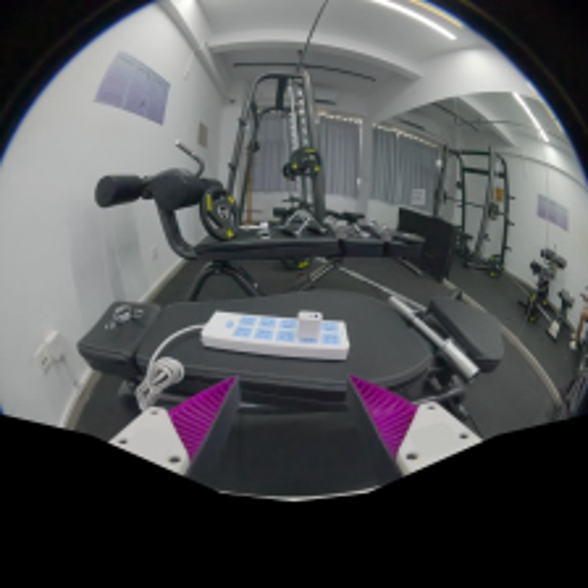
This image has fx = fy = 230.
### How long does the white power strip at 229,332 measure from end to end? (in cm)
~29.0 centimetres

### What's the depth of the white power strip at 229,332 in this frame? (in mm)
~454 millimetres

